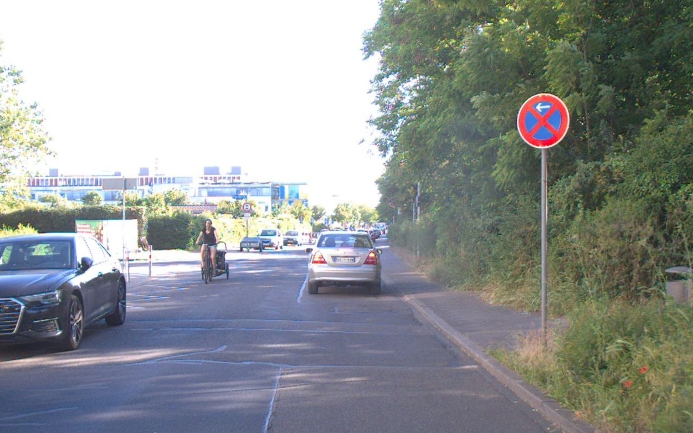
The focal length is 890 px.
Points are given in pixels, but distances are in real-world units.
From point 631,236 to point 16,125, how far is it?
3780cm

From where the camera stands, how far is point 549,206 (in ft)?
55.6

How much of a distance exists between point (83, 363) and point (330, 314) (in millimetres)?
6255

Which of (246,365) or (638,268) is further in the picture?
(638,268)

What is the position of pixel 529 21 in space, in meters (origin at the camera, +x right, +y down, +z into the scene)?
(3.45, -3.50, 16.96)

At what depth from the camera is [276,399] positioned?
7999mm

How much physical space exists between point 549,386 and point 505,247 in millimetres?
9896

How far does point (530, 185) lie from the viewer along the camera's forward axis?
19.0 metres

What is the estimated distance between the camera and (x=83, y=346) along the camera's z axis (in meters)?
11.6

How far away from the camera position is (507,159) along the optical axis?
18.1m

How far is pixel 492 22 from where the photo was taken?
19299 mm

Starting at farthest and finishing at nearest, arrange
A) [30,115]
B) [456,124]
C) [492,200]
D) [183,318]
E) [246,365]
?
1. [30,115]
2. [492,200]
3. [456,124]
4. [183,318]
5. [246,365]

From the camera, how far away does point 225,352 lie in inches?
427

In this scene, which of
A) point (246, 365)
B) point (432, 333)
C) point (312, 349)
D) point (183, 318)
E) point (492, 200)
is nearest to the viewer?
point (246, 365)

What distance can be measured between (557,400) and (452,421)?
117cm

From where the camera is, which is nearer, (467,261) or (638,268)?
(638,268)

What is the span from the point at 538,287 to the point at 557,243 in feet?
2.67

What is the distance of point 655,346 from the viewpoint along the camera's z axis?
6.80 meters

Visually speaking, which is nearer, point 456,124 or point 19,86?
point 456,124

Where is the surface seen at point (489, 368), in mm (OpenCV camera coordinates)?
(1613, 1639, 10120)

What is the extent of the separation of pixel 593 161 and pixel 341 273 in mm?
5812

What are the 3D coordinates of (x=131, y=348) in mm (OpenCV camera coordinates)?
(-2764, 1613, 11429)

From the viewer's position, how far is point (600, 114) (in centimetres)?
1813
